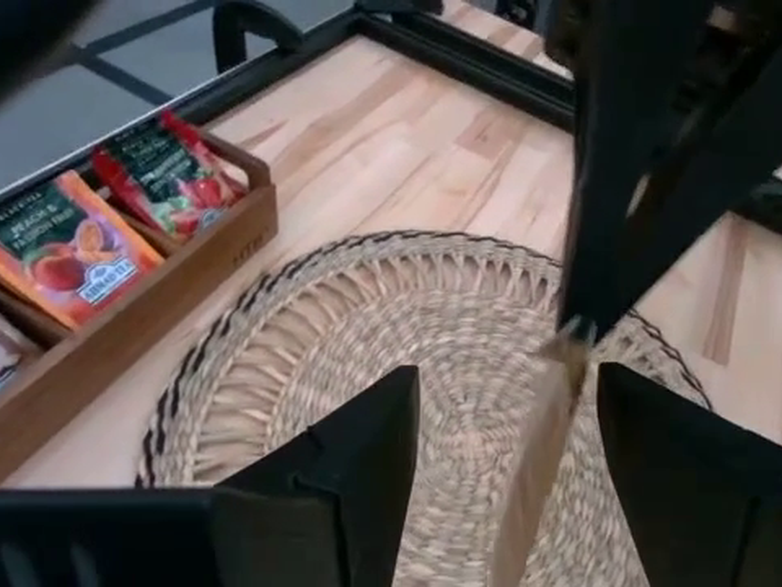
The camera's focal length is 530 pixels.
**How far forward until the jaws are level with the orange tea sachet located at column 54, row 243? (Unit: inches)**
7.2 in

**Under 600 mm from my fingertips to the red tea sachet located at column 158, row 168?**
yes

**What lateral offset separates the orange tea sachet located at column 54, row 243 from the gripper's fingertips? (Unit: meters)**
0.236 m to the left

